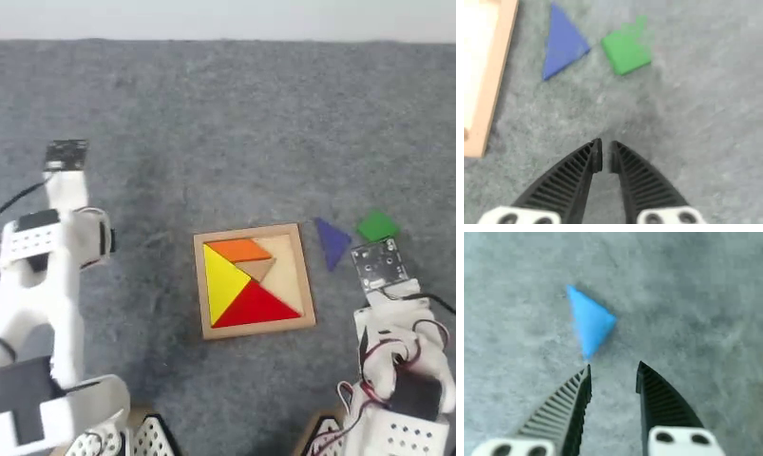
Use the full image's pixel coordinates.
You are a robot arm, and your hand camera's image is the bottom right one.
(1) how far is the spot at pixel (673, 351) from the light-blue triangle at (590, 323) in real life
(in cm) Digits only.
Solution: 5.6
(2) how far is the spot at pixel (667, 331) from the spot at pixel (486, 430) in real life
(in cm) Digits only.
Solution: 14.2
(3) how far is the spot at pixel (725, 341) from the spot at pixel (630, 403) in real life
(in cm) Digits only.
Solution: 7.3
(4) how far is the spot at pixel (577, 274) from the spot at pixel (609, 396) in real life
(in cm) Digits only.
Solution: 8.1
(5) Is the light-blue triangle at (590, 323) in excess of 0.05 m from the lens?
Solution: Yes
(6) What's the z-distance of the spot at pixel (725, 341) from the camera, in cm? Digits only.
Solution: 13.3
